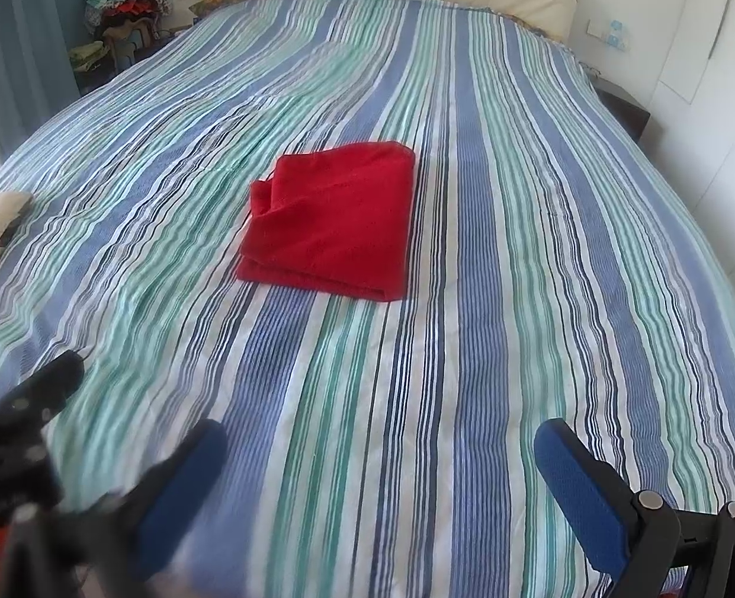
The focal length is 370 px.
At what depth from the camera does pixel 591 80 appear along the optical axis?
1.256 metres

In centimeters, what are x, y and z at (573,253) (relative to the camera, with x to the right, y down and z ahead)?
(28.5, -6.6, 44.9)

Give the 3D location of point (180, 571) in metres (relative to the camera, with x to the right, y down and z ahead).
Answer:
(-0.151, 0.211, 0.200)

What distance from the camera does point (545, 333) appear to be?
1.206 ft

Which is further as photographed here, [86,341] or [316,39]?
[316,39]

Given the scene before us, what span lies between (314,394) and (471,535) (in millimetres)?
182

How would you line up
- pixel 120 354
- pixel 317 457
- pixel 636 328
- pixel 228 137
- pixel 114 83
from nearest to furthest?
pixel 317 457 < pixel 120 354 < pixel 636 328 < pixel 228 137 < pixel 114 83

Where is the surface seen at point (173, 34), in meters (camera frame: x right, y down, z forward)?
(-1.169, -1.600, 1.531)

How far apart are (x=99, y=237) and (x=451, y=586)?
0.586 metres

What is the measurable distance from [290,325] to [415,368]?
0.421 ft

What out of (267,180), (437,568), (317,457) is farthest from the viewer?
(267,180)

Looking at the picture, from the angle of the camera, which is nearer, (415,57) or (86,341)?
(86,341)

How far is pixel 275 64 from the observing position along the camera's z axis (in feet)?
3.013

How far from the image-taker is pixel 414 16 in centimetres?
114.2

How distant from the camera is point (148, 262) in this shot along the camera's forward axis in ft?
1.291

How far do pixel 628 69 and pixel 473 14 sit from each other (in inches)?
36.36

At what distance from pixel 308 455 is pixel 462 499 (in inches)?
5.21

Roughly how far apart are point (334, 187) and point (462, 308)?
0.217 m

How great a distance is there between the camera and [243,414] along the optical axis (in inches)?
11.61

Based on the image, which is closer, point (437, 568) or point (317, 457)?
point (437, 568)

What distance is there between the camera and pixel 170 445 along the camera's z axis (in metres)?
0.267

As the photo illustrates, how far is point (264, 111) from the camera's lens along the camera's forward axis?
657 millimetres

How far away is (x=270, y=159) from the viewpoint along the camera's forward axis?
0.538m
